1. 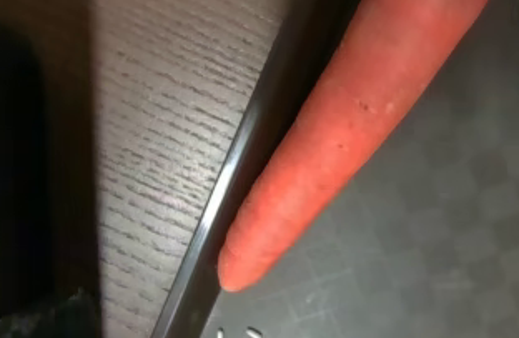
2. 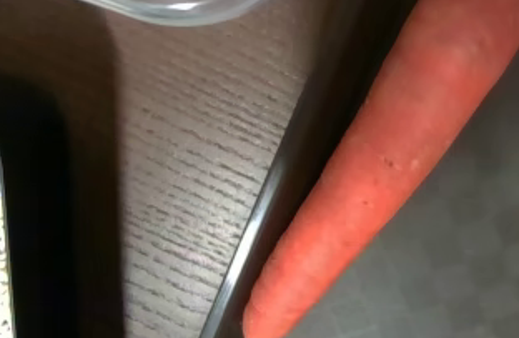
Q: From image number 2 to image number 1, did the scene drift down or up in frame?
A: Up.
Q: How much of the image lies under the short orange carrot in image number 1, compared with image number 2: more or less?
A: More.
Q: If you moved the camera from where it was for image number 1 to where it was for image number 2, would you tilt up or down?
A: Up.
